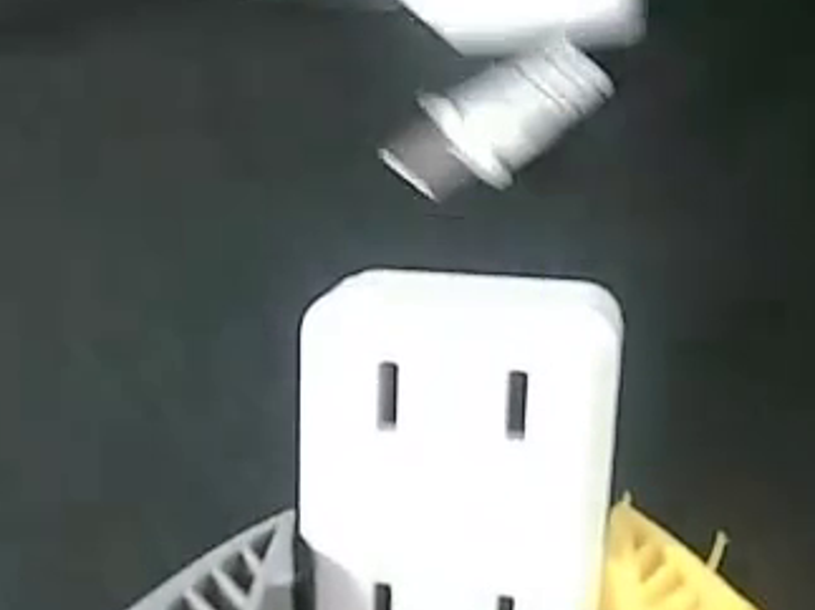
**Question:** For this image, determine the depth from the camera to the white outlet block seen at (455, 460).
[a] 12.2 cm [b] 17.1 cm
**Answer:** [a]

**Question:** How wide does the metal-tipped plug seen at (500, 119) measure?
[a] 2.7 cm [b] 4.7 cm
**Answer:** [a]

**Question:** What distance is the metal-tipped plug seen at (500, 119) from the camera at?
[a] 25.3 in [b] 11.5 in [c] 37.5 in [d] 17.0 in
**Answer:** [b]

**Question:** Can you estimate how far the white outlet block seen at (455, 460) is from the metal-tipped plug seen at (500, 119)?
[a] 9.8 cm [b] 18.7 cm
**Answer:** [b]

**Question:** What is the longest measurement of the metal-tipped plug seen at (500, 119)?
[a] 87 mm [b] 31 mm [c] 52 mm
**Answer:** [c]

